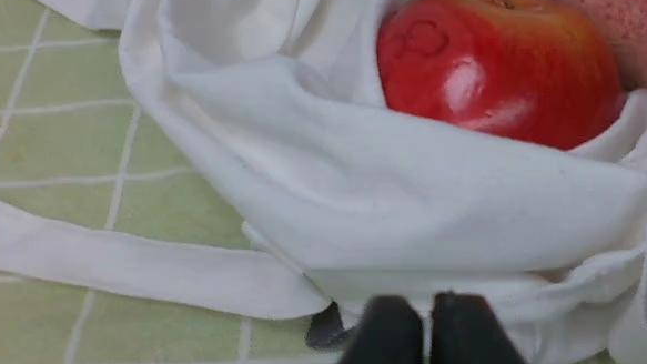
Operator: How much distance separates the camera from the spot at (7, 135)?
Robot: ~365mm
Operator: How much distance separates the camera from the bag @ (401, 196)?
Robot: ~231mm
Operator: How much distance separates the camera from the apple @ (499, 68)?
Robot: ~248mm
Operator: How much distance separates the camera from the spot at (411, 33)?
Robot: ~265mm
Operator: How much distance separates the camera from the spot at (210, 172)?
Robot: ~262mm
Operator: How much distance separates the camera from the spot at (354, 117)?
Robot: ~232mm
